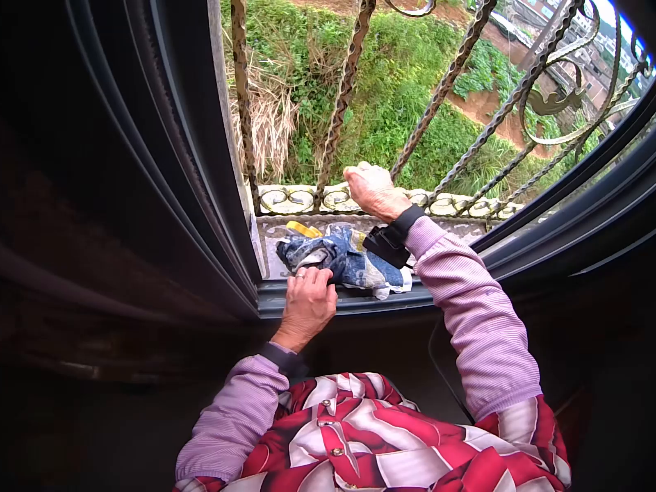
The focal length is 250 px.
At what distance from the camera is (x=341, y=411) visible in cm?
28.5

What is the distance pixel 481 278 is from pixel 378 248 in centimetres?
15.3

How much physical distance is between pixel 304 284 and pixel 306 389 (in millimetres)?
191

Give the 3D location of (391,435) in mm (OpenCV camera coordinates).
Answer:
(67, 192, 197)

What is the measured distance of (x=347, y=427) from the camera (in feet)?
0.729

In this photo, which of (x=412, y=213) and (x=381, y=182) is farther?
(x=381, y=182)

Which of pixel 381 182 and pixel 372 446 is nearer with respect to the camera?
pixel 372 446

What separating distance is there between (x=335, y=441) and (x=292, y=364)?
15.8 centimetres

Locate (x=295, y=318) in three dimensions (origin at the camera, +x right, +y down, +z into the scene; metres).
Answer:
(-0.048, 0.109, 0.366)

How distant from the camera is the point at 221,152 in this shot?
0.476 feet

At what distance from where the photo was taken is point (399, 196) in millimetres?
346

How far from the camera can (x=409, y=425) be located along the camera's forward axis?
211 mm

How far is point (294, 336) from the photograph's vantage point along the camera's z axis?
0.357m

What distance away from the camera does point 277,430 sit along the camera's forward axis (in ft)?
0.756

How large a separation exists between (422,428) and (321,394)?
200mm

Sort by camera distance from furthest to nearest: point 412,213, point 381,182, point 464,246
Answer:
point 381,182
point 412,213
point 464,246

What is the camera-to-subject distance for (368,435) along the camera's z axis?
8.03 inches

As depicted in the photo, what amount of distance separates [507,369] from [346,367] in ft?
3.539

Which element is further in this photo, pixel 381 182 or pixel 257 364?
pixel 381 182

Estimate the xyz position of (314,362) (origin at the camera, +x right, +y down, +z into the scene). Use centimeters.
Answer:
(-6.7, 60.9, 121.5)

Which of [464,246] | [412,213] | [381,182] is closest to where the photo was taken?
[464,246]

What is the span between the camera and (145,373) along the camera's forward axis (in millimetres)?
474

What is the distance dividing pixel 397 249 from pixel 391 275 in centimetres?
14.8
